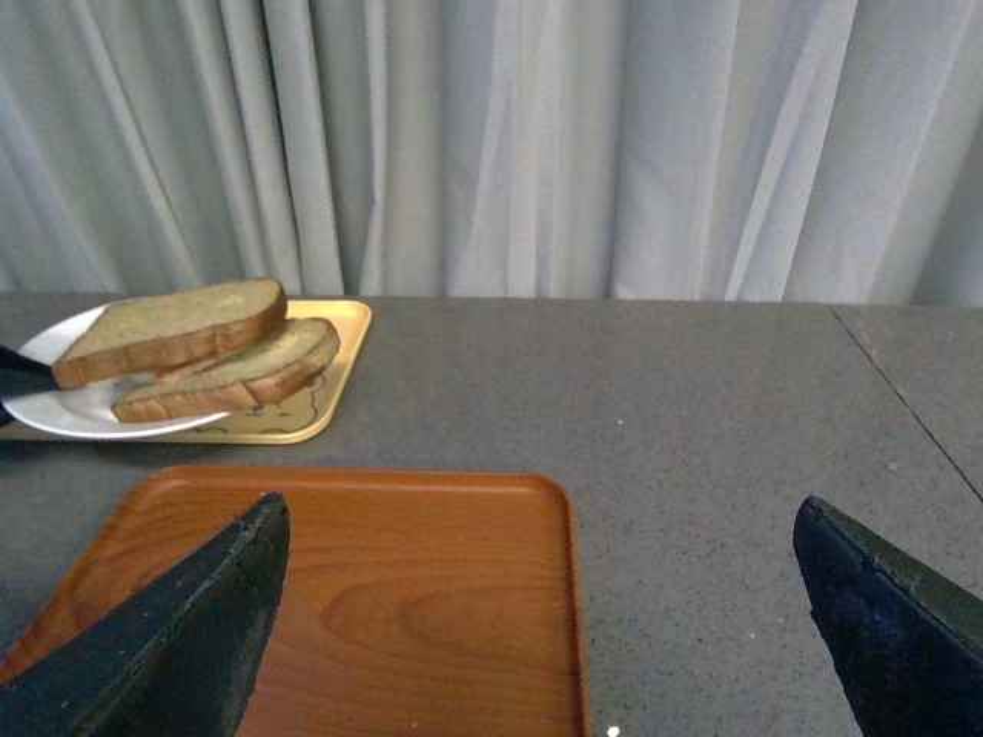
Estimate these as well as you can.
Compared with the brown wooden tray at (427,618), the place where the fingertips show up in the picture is higher.
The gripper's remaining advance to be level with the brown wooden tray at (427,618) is 0.157 meters.
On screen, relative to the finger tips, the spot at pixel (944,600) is lower.
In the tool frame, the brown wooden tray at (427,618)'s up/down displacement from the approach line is 0.226 meters down.
